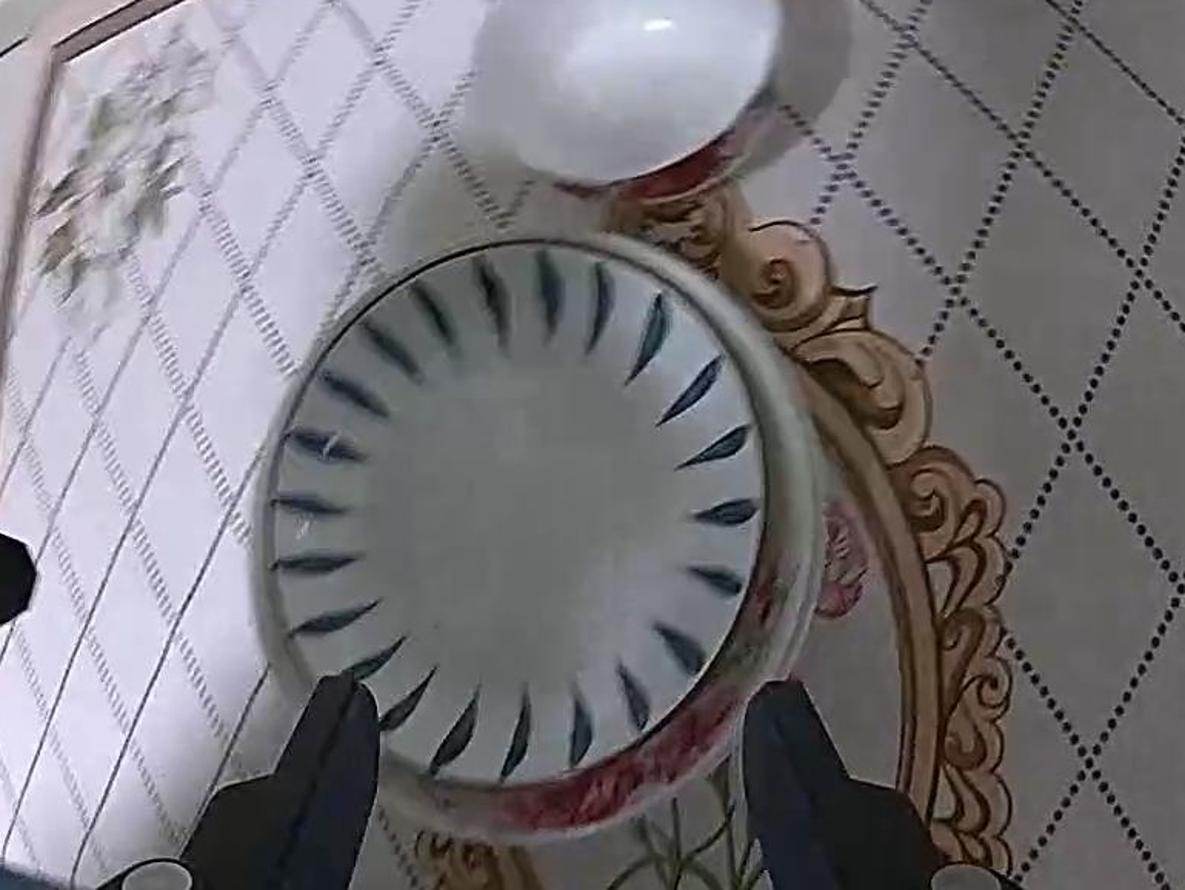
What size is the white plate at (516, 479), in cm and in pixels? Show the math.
True size: about 17.6 cm
Edges: (497, 782), (528, 244)
Size in the image = sqrt((528 - 497)^2 + (782 - 244)^2) = 539 px
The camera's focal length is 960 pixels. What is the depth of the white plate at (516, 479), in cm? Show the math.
Distance = focal length * true size / size in the image = 960 * 17.6 / 539 = 31.3 cm
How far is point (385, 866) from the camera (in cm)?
34.1
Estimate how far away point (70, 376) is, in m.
0.467
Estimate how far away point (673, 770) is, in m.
0.265
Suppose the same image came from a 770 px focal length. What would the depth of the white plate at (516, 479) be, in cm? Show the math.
Distance = focal length * true size / size in the image = 770 * 17.6 / 539 = 25.1 cm
